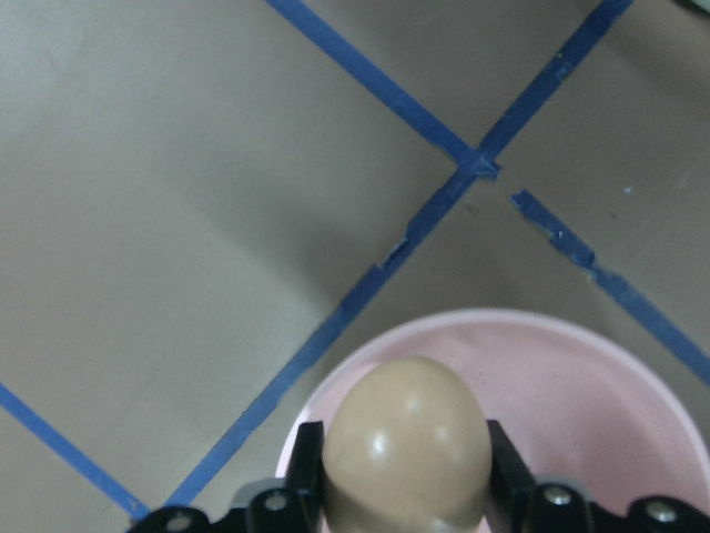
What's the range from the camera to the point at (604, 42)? Depth: 0.219 m.
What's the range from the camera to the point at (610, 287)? Depth: 0.232 m.
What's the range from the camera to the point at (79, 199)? Depth: 0.245 m.
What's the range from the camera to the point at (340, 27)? Depth: 0.227 m.
